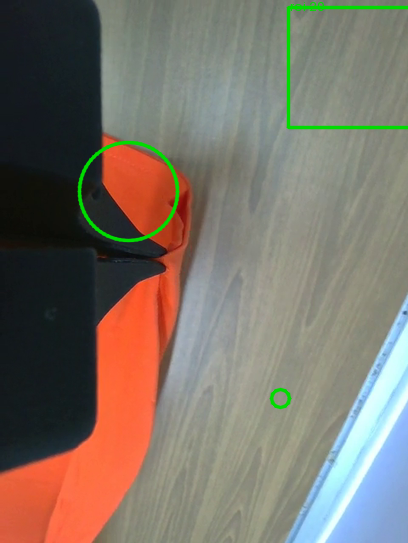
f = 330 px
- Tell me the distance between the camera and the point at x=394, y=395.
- 32.2 cm
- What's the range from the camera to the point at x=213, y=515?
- 39.0 cm
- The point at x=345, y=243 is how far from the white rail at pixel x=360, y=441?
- 22.0 cm
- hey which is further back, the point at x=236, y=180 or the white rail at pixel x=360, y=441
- the white rail at pixel x=360, y=441
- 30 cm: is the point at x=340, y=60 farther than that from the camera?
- nope
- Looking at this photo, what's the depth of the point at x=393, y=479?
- 31.2 cm
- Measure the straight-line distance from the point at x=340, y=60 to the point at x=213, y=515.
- 47.2 cm
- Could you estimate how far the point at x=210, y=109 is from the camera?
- 24.6 cm
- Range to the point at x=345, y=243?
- 27.2 cm
